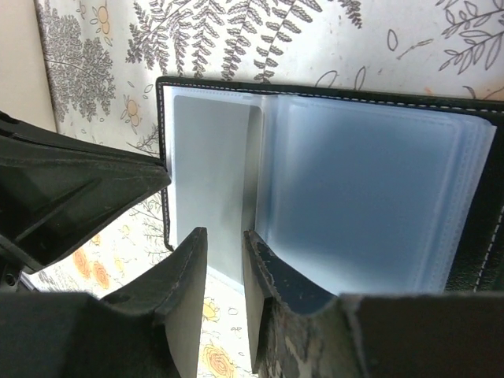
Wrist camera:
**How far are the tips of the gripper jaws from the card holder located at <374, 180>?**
Roughly 6 cm.

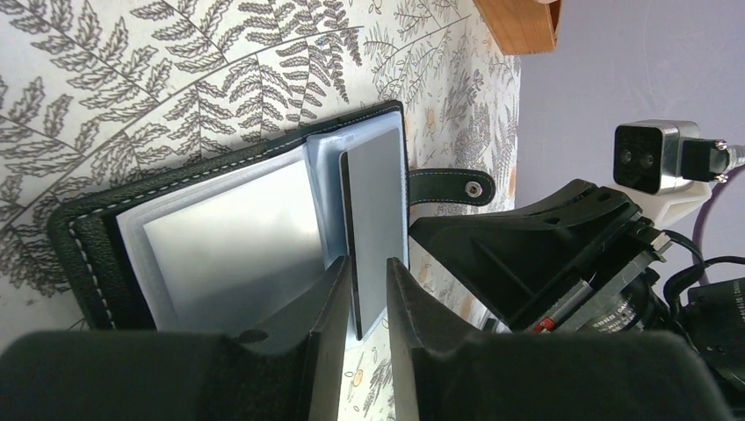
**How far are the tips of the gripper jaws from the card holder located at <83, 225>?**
Roughly 9 cm.

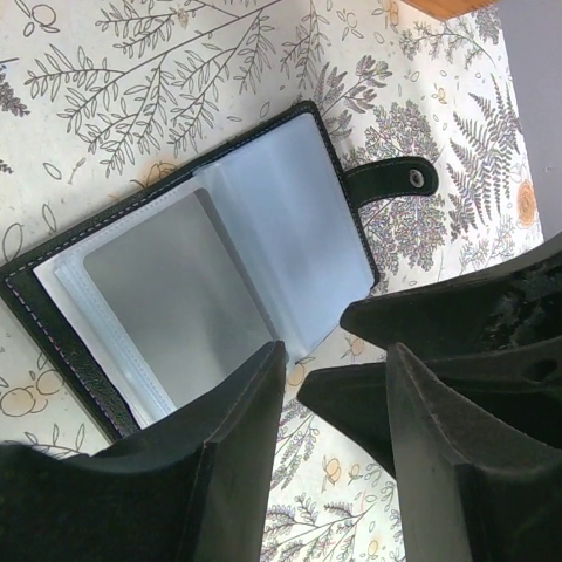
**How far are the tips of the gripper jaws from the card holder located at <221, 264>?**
Roughly 7 cm.

